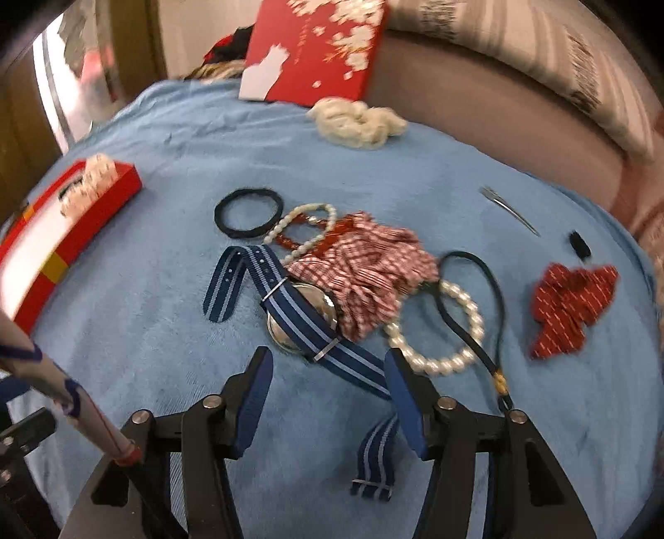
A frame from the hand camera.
The camera is separated from point column 545, row 253 by 19.1 cm.
The camera is separated from point column 167, row 260 by 16.5 cm.
The camera is separated from point column 352, row 450 by 10.9 cm.
The camera is separated from point column 496, row 118 by 29.5 cm.
The camera is separated from point column 416, row 298 by 15.9 cm.
The camera is separated from point column 413, row 115 by 36.5 cm.
From the lens, point column 234, row 114 is about 31.9 cm away.
